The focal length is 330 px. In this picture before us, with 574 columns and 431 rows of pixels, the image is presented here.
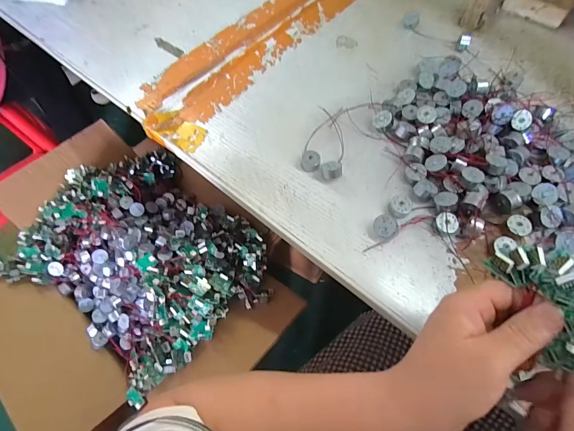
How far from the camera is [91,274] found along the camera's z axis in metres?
0.56

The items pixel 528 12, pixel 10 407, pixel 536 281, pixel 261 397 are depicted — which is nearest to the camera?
pixel 536 281

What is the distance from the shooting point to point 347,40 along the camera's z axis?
510 mm

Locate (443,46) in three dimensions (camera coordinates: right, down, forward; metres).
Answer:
(0.241, -0.260, 0.504)

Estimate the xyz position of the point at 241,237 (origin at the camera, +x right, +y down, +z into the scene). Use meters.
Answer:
(-0.078, 0.038, 0.557)

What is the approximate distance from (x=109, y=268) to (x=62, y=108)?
2.304 ft

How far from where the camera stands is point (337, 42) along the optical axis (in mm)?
513

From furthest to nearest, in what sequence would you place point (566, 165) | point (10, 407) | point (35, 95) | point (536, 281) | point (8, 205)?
point (35, 95) → point (8, 205) → point (10, 407) → point (566, 165) → point (536, 281)

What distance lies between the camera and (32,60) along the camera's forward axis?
867mm

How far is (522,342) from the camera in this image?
197 millimetres

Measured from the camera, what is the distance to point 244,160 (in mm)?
415

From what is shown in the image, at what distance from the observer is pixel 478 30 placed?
0.52m

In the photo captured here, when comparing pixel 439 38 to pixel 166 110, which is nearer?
pixel 166 110

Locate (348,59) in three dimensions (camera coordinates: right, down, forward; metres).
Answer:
(0.093, -0.236, 0.496)

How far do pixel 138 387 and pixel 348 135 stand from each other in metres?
0.46

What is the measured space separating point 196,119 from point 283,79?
13.8 centimetres

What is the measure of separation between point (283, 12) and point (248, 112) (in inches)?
9.09

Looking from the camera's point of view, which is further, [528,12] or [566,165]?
[528,12]

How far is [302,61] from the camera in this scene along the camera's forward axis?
1.633 feet

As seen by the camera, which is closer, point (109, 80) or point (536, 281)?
point (536, 281)

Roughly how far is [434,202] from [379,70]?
0.762 feet

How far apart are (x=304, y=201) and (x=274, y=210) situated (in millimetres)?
36

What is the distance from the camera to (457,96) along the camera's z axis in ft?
1.36
